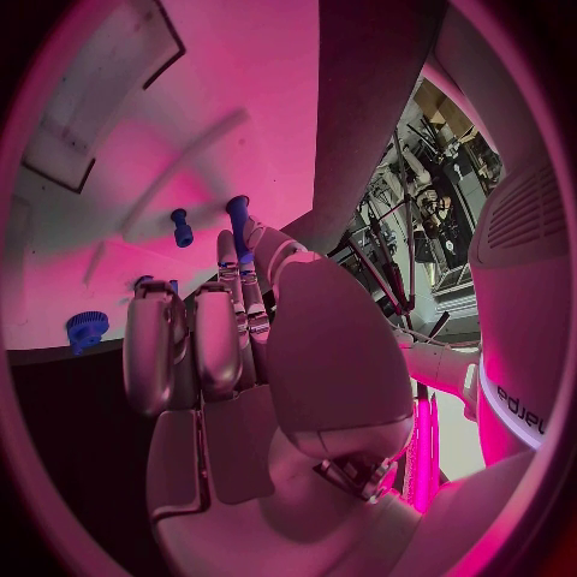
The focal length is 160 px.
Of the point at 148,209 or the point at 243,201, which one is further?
the point at 243,201

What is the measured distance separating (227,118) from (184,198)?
2.09 inches

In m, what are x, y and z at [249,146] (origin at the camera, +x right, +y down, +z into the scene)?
(-0.024, -0.077, 0.093)

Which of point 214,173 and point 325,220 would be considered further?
point 325,220

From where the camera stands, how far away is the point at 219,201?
118 mm

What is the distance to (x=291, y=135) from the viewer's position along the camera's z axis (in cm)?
10.3

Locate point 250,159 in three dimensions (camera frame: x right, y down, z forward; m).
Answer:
(-0.024, -0.075, 0.103)

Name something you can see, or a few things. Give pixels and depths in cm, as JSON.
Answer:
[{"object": "blue peg", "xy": [239, 216], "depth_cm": 12.4}]

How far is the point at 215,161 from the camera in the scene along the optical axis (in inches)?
3.43

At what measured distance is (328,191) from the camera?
212 mm

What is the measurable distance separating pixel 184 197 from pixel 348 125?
150mm

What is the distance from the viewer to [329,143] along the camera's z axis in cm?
13.0

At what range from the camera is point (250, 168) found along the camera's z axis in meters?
0.11

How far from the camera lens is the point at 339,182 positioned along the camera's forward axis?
202 mm

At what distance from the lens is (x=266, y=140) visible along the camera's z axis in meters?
0.10

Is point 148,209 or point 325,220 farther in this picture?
point 325,220

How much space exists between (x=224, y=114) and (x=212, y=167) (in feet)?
0.10

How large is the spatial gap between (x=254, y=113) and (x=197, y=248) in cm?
11.8
